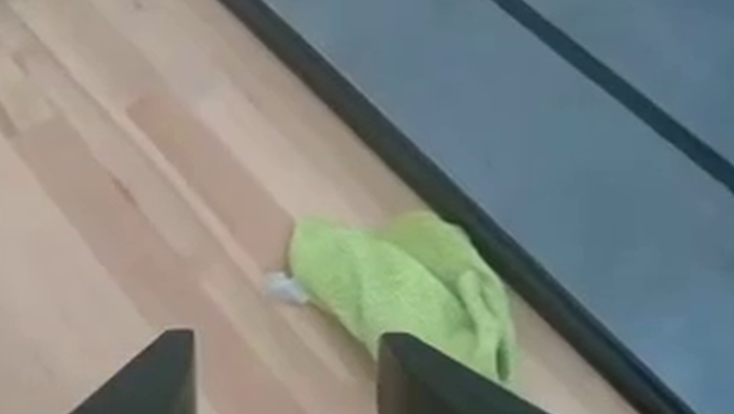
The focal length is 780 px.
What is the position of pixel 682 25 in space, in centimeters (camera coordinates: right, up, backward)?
(82.1, 48.1, -224.8)

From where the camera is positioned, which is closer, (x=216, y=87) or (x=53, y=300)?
(x=53, y=300)

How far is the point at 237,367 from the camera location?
524 mm

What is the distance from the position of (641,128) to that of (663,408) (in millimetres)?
1525

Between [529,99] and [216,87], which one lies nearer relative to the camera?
[216,87]

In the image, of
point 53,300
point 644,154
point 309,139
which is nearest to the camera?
point 53,300

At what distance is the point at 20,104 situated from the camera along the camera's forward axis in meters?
0.594

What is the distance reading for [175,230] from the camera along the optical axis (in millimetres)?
568

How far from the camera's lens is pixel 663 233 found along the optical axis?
184.1 centimetres

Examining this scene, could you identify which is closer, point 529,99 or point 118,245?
point 118,245

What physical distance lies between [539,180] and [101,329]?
4.732ft

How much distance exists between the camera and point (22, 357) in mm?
485

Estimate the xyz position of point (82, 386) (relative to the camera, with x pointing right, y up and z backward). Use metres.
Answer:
(-0.189, -0.120, -0.487)

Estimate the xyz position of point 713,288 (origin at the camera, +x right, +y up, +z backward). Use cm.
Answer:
(72.3, -17.6, -178.8)

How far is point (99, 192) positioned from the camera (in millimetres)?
569

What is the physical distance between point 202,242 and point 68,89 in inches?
7.16

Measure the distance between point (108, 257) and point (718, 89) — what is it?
6.368 feet

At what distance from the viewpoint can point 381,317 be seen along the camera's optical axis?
52.6cm

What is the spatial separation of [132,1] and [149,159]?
178 mm

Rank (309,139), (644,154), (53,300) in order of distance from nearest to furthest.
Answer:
(53,300), (309,139), (644,154)

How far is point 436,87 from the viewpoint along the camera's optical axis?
6.278 feet

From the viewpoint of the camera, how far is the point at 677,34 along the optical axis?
2219 millimetres

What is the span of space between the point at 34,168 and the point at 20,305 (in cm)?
11.7
